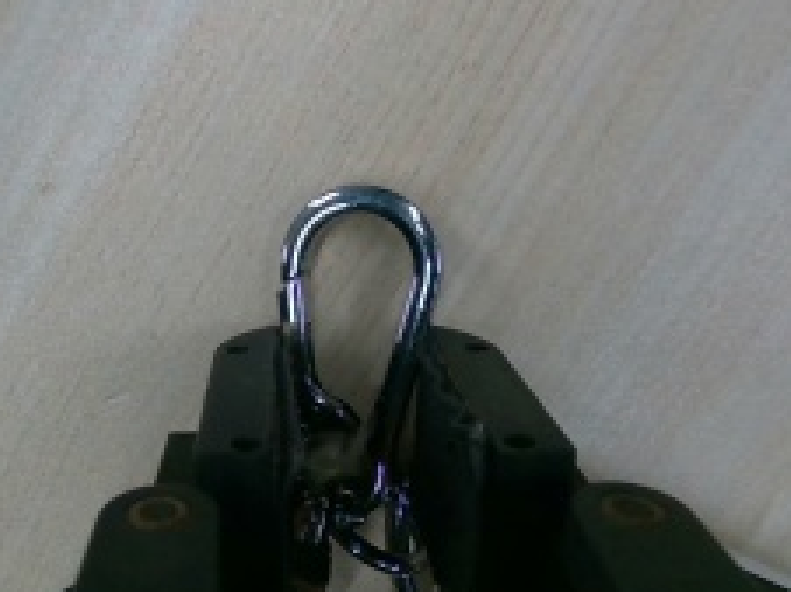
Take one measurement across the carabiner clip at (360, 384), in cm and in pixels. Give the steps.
Physical size: about 5.0 cm
Edges: (360, 187), (360, 558)
Size in pixels = 558 - 187 = 371 px
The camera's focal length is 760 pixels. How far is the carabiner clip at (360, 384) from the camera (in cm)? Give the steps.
Depth = focal length * physical size / size in pixels = 760 * 5.0 / 371 = 10.2 cm
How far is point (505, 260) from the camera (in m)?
0.110
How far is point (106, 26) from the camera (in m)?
0.105
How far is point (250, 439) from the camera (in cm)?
7.3
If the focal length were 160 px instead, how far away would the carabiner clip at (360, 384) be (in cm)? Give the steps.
Depth = focal length * physical size / size in pixels = 160 * 5.0 / 371 = 2.2 cm
